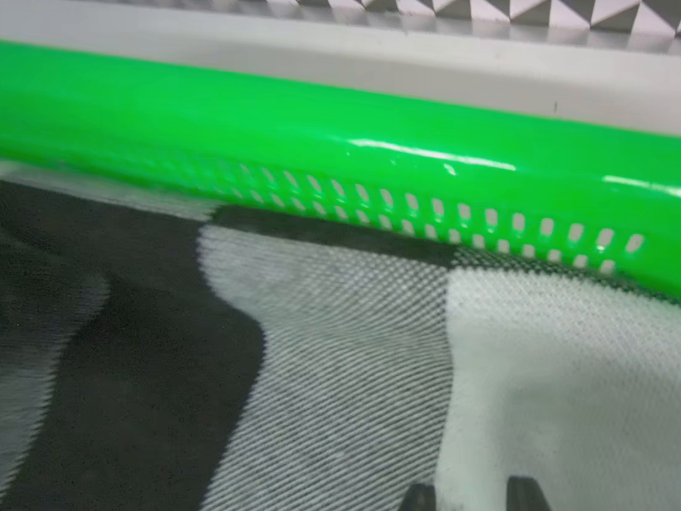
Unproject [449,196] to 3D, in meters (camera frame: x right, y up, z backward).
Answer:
(0.030, 0.015, -0.106)

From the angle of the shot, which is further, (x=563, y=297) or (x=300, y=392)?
(x=300, y=392)

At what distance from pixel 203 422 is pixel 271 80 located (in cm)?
11.3

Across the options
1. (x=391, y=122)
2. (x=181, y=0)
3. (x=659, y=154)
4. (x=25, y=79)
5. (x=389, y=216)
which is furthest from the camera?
(x=181, y=0)

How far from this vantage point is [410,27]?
0.841 feet

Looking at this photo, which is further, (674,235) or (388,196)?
(388,196)

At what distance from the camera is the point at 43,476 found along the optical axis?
172mm

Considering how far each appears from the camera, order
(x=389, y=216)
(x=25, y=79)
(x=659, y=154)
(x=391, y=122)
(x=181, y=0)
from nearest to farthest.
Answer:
(x=659, y=154) → (x=391, y=122) → (x=389, y=216) → (x=25, y=79) → (x=181, y=0)

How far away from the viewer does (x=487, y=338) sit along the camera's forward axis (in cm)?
11.5

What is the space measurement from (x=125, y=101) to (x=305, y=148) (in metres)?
0.055

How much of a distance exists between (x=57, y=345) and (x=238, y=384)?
8.1 centimetres

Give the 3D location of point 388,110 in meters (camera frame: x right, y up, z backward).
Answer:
(0.013, 0.034, -0.103)

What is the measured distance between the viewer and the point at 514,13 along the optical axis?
9.12 inches

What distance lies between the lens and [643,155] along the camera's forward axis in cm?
8.0

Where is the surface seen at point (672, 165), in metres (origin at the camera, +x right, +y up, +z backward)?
(0.072, 0.018, -0.077)

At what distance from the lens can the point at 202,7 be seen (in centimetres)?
30.6

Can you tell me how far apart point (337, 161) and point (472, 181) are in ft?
0.120

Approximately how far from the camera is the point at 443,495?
0.133 metres

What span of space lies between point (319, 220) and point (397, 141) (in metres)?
0.041

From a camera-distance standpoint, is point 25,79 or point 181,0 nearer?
point 25,79

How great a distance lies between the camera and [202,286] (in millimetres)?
152

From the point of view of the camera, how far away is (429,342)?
12.9 cm

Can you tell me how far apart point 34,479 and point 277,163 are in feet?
0.462
